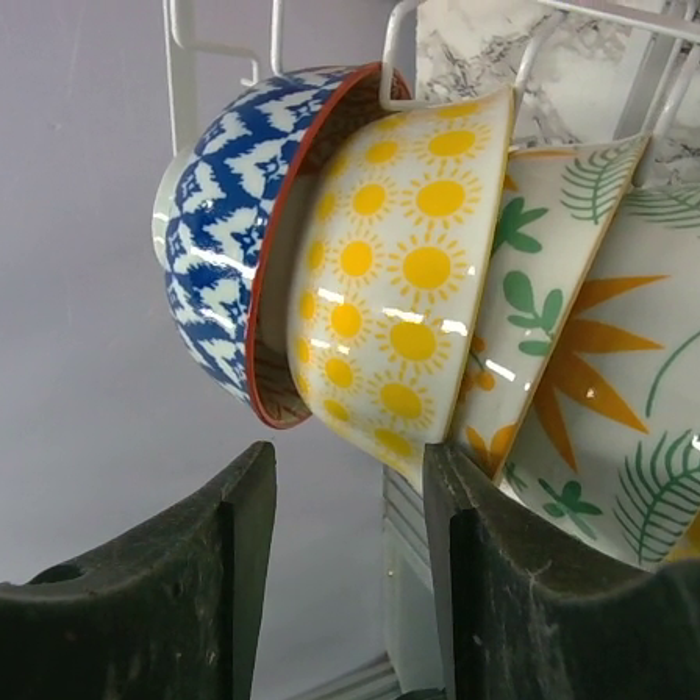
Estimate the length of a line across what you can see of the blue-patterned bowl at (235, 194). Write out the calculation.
Actual size ≈ 8.5 cm
Edge pixels: (214, 377), (293, 73)
Size in the image = √((293 - 214)² + (377 - 73)²) = 314 px
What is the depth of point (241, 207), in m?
0.146
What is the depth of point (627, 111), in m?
0.283
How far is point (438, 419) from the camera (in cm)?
14.1
